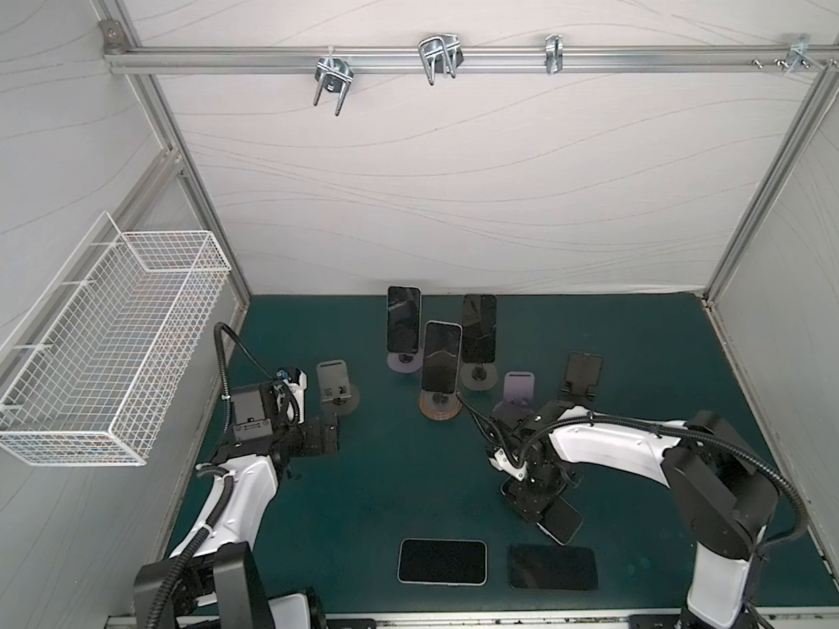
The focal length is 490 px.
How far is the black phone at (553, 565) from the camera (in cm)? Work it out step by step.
Real size: about 14.9 cm
Endpoints: (509, 565), (597, 565)
Size in the image = 597 - 509 = 88 px
Depth = focal length * real size / size in the image = 490 * 14.9 / 88 = 83.0 cm
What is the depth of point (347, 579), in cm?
81.5
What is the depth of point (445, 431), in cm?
102.9
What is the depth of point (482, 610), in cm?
78.9
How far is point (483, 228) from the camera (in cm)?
114.0
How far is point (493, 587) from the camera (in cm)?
80.9
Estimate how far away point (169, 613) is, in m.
0.413
